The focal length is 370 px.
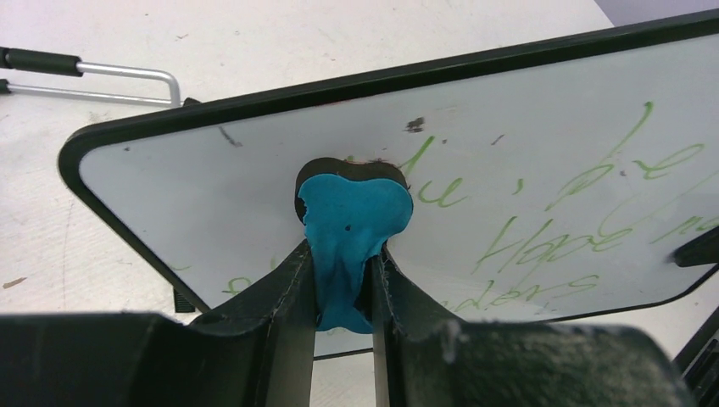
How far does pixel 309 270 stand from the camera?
0.111 metres

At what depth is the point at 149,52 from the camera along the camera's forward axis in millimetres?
312

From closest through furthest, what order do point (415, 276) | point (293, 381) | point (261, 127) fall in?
1. point (293, 381)
2. point (261, 127)
3. point (415, 276)

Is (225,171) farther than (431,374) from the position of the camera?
Yes

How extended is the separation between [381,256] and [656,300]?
0.226 metres

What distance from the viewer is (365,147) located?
123 millimetres

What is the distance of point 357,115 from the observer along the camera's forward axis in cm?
11.4

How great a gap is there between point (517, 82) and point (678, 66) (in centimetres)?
5.2

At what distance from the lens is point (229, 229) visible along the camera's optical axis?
146 mm

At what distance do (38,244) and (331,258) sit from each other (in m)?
0.245

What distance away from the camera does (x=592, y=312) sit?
0.246m

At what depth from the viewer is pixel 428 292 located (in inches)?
8.08

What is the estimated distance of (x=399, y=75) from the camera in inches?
4.18

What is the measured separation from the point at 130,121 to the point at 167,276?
0.268ft

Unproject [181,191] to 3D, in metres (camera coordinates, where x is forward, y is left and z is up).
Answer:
(0.128, 0.062, 0.006)

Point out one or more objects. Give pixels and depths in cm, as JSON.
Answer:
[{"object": "blue eraser", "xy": [352, 215], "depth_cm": 11.9}]

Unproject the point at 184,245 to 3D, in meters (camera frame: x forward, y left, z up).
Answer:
(0.150, 0.071, -0.015)

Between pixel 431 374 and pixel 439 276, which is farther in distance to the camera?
pixel 439 276
